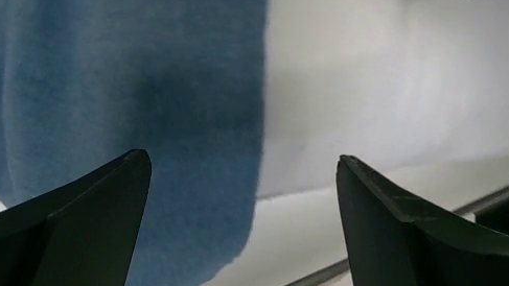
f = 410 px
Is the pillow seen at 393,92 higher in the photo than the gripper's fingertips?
Yes.
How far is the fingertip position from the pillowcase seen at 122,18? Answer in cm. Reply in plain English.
Right now, the pillowcase seen at 122,18 is 8.5 cm from the gripper tips.
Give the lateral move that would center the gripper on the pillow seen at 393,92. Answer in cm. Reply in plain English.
With respect to the gripper tips, the lateral displacement of the pillow seen at 393,92 is 7.5 cm to the right.
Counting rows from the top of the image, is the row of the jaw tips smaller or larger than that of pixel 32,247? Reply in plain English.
The row number is smaller for the jaw tips.
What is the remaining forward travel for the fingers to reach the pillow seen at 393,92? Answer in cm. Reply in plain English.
Projected onto the approach axis, the distance from the fingertips to the pillow seen at 393,92 comes to 5.9 cm.
